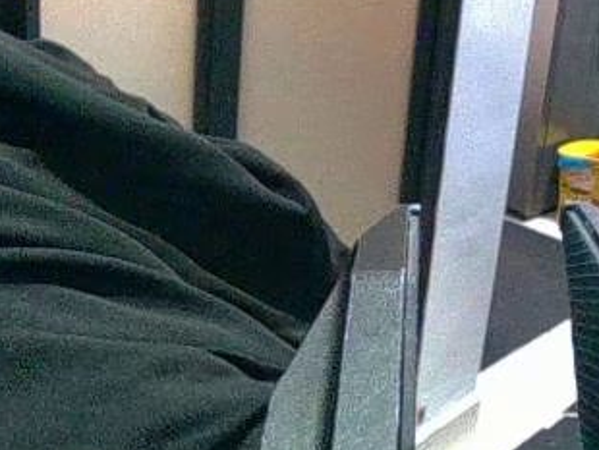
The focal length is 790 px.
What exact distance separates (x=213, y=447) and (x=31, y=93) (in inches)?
4.98

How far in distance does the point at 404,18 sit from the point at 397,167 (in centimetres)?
21.0

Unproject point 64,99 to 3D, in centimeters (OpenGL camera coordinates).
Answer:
(-5.9, 3.3, -20.9)

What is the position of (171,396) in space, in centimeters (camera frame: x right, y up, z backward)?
(-1.7, -2.4, -11.8)

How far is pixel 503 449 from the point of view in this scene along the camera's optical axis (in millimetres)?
1344

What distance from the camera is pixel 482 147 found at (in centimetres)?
117.7

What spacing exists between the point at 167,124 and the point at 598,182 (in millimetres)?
2029

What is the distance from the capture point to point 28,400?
0.13 metres

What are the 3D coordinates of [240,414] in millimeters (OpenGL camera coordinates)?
(-7, -25, -111)

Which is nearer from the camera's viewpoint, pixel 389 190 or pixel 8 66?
pixel 8 66

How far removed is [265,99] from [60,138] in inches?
31.08

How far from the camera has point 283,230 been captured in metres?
0.23

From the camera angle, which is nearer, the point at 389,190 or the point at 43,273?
the point at 43,273

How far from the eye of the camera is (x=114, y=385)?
0.430 ft

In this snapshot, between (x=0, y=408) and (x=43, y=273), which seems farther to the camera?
(x=43, y=273)

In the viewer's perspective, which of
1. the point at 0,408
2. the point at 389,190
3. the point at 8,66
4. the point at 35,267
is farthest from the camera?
the point at 389,190

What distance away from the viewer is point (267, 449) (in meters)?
0.08

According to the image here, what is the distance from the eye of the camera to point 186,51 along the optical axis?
923mm

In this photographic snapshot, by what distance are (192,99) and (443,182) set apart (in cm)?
39.6

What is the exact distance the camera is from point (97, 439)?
4.85 inches

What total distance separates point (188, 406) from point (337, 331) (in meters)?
0.04

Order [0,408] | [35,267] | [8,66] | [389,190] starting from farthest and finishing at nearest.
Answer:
[389,190] → [8,66] → [35,267] → [0,408]

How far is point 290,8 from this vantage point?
959 millimetres
